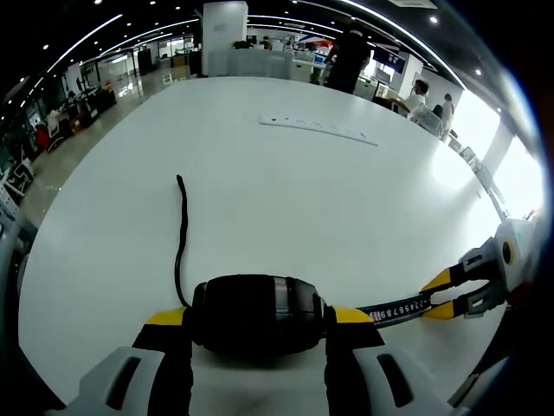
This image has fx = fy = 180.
range to the black tape measure case at (257, 314): 7.8 cm
closest between pixel (347, 128) and pixel (290, 96): Pixel (347, 128)
closer one (pixel (303, 127), pixel (410, 221)): Pixel (410, 221)
pixel (305, 359) distance to camera: 12.9 cm
